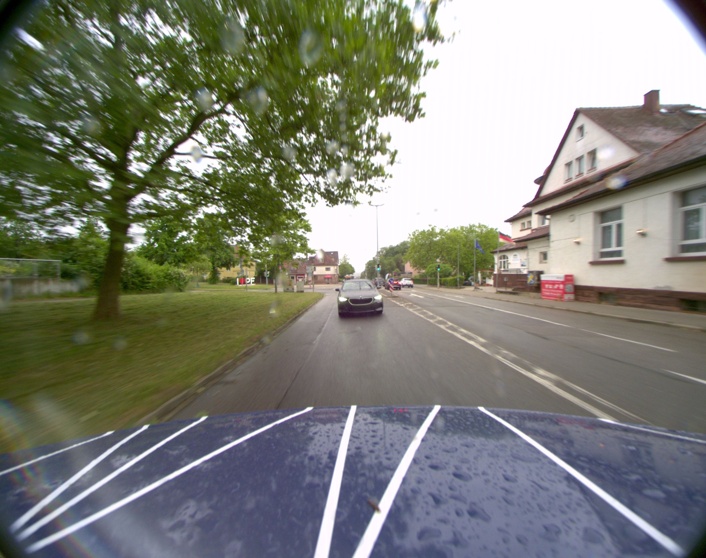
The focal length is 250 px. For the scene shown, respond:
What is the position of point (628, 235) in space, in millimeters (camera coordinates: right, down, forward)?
(11728, -1991, 10616)

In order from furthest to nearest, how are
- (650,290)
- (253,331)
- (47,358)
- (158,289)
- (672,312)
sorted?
1. (158,289)
2. (650,290)
3. (672,312)
4. (253,331)
5. (47,358)

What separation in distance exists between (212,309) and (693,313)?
60.6 ft

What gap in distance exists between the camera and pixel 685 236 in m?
9.15

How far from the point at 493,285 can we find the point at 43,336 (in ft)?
113

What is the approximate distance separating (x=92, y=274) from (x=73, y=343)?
46.8 feet

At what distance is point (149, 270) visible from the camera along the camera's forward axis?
20.1 metres

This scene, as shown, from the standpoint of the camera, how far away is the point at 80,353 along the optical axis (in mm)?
5003

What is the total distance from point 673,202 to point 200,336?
54.4 ft

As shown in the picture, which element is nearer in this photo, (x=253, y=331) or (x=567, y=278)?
(x=253, y=331)

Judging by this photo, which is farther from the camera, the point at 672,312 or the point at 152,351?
the point at 672,312

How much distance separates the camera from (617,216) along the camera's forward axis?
11.6 metres

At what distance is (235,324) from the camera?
27.4 feet

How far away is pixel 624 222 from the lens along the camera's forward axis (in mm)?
10743

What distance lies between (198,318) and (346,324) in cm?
551

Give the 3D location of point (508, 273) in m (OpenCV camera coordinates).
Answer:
(15.66, -0.79, 25.19)

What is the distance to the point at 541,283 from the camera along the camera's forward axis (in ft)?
52.2

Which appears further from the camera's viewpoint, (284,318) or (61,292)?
(61,292)

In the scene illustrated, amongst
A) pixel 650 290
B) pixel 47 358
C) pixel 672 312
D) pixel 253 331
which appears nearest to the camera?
pixel 47 358

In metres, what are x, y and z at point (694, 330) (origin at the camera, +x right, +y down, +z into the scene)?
(9.42, 1.36, 6.87)

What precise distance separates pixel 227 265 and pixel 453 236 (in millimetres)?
49048

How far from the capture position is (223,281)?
63645mm

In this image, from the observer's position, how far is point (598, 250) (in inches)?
479
